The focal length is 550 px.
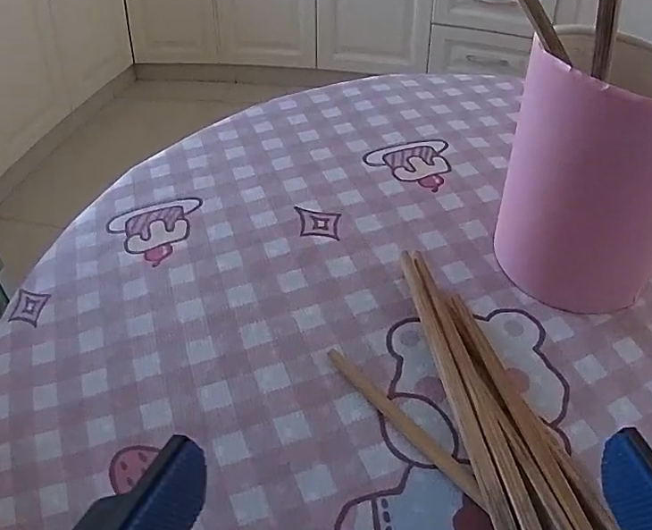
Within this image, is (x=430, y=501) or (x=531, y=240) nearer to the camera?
(x=430, y=501)

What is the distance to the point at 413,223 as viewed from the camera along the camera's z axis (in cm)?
27.6

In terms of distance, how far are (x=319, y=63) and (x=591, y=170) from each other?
1.883m

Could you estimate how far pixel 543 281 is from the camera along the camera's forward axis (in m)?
0.228

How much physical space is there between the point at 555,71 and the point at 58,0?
1894mm

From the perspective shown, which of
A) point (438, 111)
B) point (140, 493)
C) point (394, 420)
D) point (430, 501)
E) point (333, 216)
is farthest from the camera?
point (438, 111)

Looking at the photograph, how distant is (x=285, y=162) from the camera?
322mm

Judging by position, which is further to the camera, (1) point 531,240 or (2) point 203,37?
(2) point 203,37

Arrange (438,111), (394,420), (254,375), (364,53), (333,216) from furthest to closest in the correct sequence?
(364,53)
(438,111)
(333,216)
(254,375)
(394,420)

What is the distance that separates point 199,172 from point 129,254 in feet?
0.242

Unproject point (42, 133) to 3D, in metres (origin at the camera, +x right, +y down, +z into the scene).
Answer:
(-0.982, -0.448, 1.677)

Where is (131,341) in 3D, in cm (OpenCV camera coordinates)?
(-8.4, 3.2, 22.7)

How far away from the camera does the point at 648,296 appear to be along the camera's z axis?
0.765 ft

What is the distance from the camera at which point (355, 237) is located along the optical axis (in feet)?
0.889

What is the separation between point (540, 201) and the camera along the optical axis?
21.0cm

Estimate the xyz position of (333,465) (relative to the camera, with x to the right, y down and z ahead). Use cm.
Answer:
(0.1, 6.9, 18.3)

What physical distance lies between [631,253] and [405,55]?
69.74 inches

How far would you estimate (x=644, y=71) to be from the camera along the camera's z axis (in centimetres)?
20.6

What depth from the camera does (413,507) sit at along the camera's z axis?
169 millimetres

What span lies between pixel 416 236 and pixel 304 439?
4.80 inches

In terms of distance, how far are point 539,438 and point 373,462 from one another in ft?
0.193

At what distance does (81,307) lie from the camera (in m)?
0.242

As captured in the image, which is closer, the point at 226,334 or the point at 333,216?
the point at 226,334
